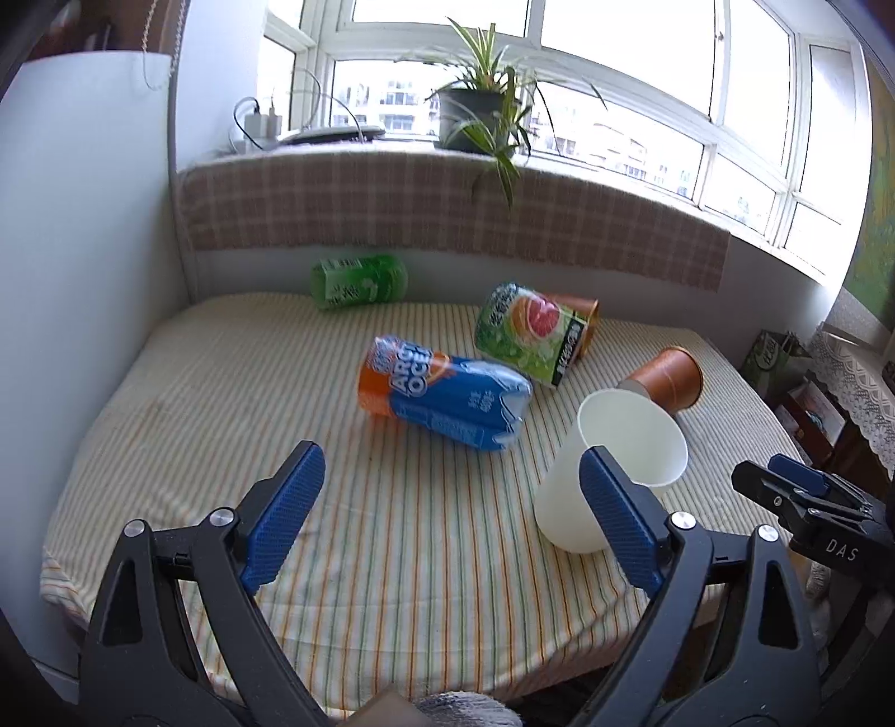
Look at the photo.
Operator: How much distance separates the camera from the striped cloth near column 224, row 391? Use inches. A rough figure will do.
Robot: It's roughly 11 inches from the lens.
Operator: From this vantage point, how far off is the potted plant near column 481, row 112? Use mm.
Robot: About 438 millimetres from the camera.
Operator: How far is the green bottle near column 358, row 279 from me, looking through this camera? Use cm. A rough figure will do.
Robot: About 40 centimetres from the camera.
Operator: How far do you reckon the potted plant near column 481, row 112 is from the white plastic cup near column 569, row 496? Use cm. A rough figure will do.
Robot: The distance is about 53 centimetres.
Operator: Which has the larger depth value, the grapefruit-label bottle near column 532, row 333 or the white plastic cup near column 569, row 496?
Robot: the grapefruit-label bottle
